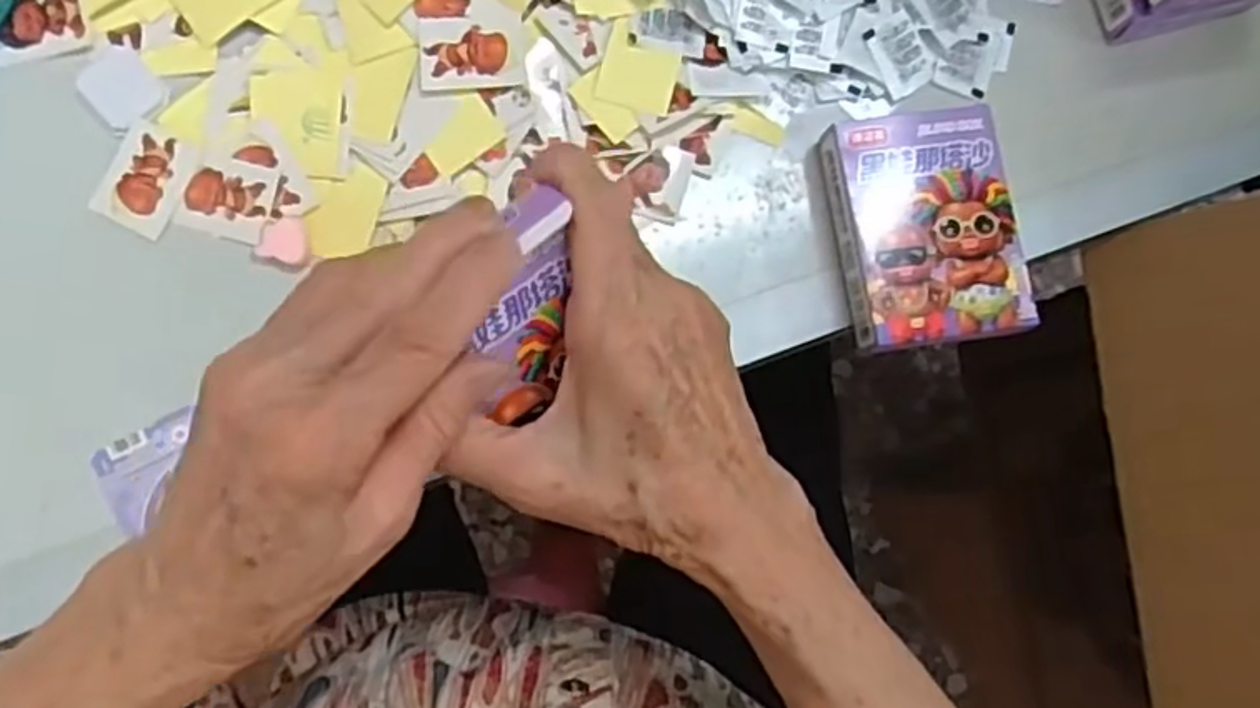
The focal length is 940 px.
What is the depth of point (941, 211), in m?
0.363
